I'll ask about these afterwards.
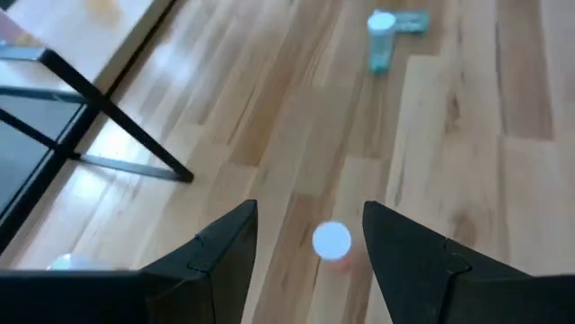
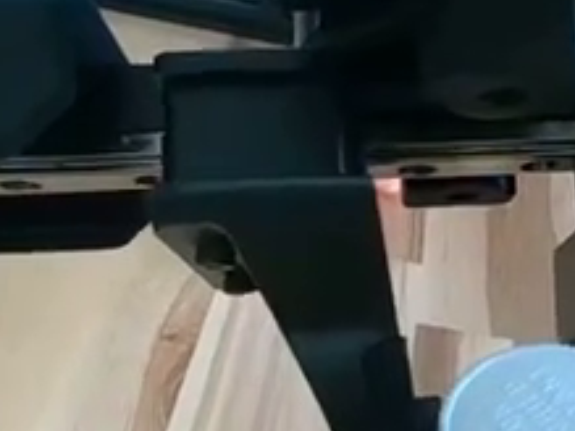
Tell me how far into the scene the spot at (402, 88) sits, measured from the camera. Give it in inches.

4.5

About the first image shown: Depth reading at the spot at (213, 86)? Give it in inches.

15.5

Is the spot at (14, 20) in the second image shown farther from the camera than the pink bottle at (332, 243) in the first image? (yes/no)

No.

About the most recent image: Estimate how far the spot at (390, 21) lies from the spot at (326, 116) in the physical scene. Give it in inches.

0.6

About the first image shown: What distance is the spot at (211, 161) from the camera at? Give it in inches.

13.1

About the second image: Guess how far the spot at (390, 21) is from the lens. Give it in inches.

4.4

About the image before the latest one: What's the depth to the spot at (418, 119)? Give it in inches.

11.7

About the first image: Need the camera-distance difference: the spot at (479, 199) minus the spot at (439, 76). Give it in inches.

-2.8

